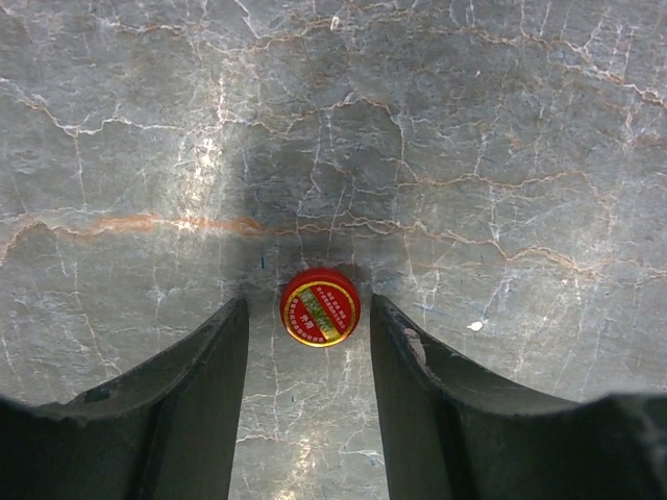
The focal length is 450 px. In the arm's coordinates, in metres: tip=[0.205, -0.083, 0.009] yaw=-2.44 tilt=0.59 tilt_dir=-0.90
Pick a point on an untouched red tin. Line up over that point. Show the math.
Untouched red tin: at (320, 306)
Going straight down, the gripper lands at: (307, 307)
Gap right in the image ≈ 0.004 m
Gap up in the image ≈ 0.003 m
Image right, in the arm's axes = (cos(yaw), sin(yaw)) = (cos(-2.44), sin(-2.44)) = (-0.764, -0.645)
Image up, in the arm's axes = (-sin(yaw), cos(yaw)) = (0.645, -0.764)
Move = gap right * image right + gap up * image up = 0.004 * (-0.764, -0.645) + 0.003 * (0.645, -0.764) = (-0.001, -0.005) m
New position = tip + move = (0.205, -0.083) + (-0.001, -0.005) = (0.204, -0.088) m
Length of the move = sqrt((-0.001)^2 + (-0.005)^2) = 0.005 m
Lined up already (within 0.02 m)? 0.005 < 0.02, so yes
